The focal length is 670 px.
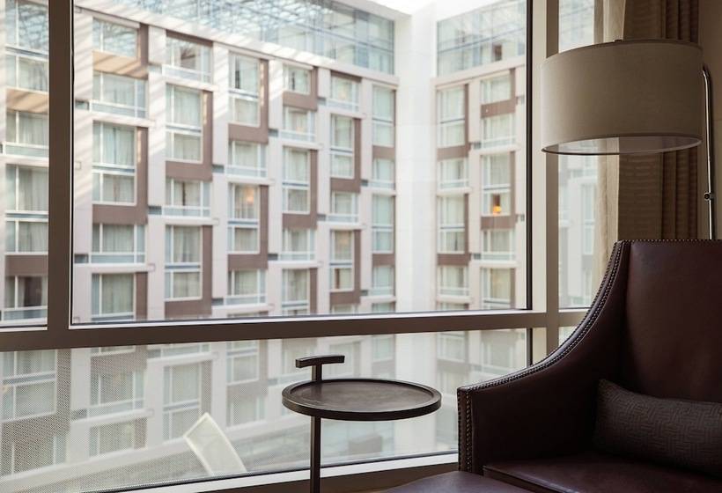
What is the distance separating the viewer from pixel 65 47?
2.31m

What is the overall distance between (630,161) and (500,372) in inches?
44.4

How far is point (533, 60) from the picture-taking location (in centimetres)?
305

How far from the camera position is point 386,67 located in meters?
2.91

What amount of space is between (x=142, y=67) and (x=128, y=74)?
0.06 m

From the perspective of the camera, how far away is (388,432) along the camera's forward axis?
2936 millimetres

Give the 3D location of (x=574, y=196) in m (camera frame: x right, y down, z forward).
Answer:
(1.00, -0.23, 3.15)

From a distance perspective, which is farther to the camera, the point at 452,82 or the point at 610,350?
the point at 452,82

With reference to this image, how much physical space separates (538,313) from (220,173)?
5.00 ft

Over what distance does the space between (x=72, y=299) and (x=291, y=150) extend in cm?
100

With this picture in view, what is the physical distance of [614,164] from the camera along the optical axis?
3029 millimetres

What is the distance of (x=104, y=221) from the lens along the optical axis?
244 centimetres

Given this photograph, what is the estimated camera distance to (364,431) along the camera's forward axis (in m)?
2.89

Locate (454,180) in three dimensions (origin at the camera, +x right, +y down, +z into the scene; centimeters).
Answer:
(42, -30, 299)

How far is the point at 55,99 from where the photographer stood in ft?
7.55

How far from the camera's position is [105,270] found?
2.44 meters

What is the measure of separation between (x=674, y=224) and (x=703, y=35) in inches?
38.4

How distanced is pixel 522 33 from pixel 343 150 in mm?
1034

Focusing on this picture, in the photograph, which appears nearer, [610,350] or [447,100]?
[610,350]

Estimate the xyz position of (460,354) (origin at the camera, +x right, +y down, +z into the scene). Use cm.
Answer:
(45, 49, 304)

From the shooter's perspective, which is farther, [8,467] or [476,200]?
[476,200]
